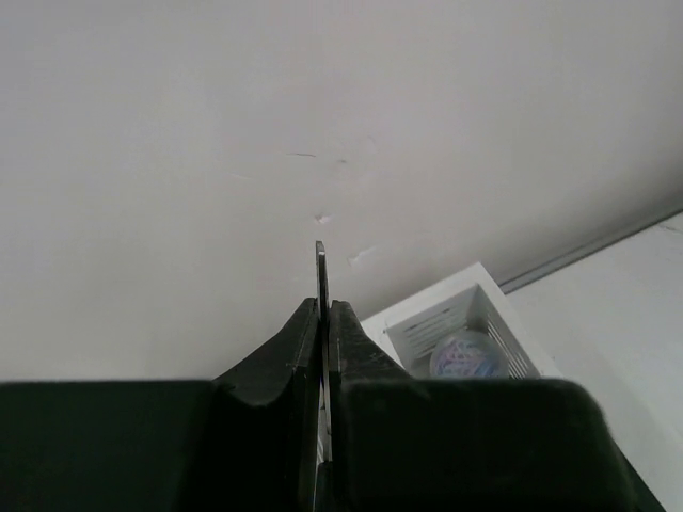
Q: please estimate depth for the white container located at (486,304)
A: 30.0 cm
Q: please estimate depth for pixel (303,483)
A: 8.6 cm
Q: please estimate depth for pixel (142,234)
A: 27.5 cm
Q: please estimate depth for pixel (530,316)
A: 40.0 cm
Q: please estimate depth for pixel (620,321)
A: 37.5 cm
